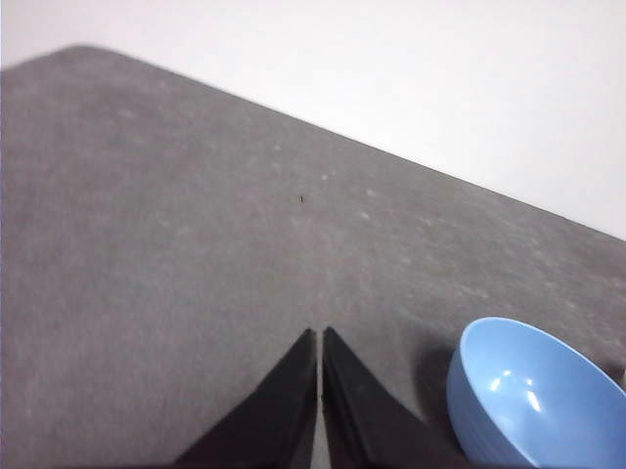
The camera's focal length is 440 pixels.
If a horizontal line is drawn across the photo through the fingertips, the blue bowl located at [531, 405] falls below it.
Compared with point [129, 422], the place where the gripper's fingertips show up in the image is higher.
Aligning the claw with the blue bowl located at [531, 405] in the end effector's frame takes 14.9 cm to the right and 15.3 cm down.
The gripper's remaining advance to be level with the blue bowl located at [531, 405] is 14.9 cm.
